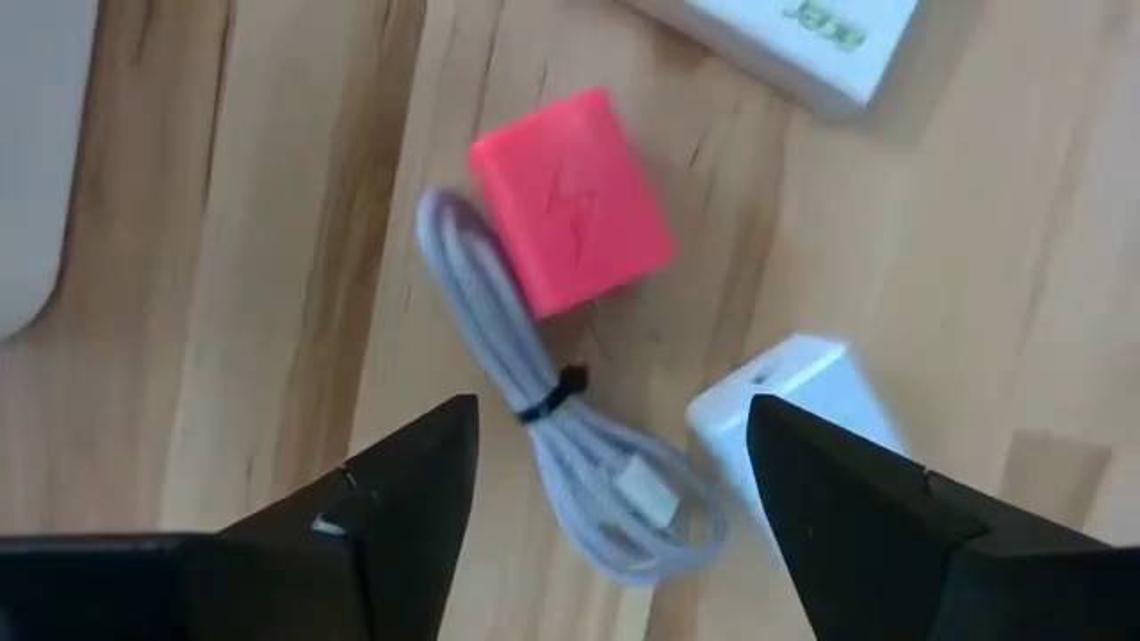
How far does the pink cube at (570, 205) lie from the point of view of this shot, in inches?
Answer:
4.6
Tell me the width of the pink cube at (570, 205) in the real world. In inches, please.
Answer:
1.3
Guess how far the white cube at (838, 392) is from the lens. In inches, please.
Answer:
5.1
